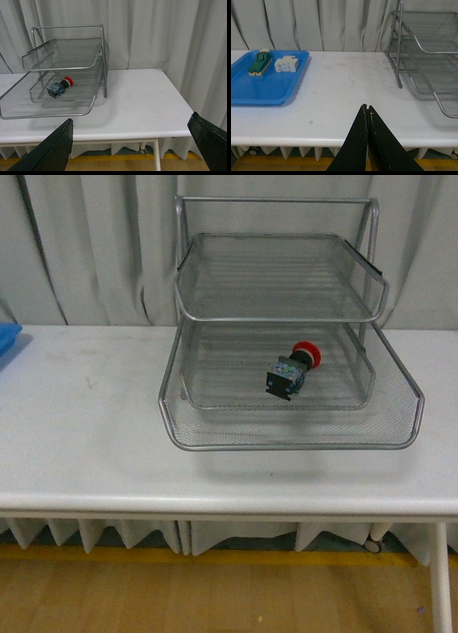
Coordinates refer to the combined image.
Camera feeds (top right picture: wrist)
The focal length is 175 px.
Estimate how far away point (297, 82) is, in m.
0.592
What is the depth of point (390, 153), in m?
0.065
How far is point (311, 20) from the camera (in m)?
0.710
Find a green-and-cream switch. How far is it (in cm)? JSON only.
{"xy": [260, 62], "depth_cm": 64.3}
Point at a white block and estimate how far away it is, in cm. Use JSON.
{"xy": [286, 64], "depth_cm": 62.8}
